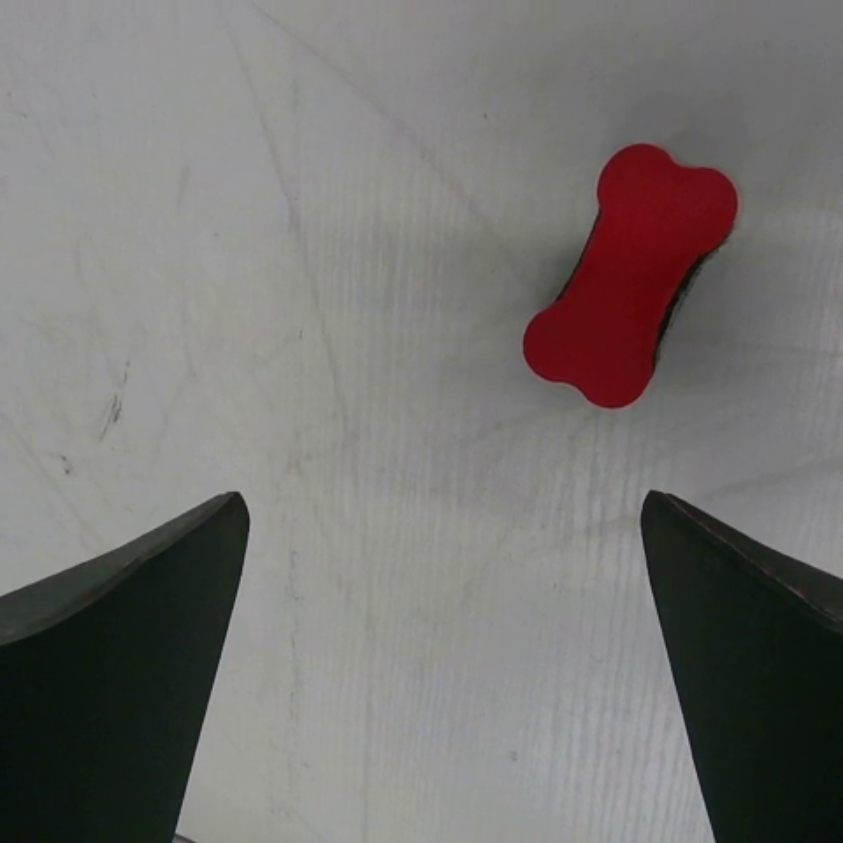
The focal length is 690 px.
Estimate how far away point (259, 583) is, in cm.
30.0
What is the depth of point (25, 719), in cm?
7.4
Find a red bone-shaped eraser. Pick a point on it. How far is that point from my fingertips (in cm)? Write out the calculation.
Where the fingertips would meet: at (441, 511), depth ≈ 14.9 cm
Red bone-shaped eraser: at (631, 274), depth ≈ 19.4 cm
Forward = object depth − fingertip depth = 19.4 − 14.9 = 4.5 cm
Right of the fingertips ≈ 5.3 cm
Down from the fingertips ≈ -6.2 cm
Total distance = √(forward² + right² + down²) = √(4.5² + 5.3² + (-6.2)²) = 9.3 cm
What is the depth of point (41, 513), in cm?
34.3
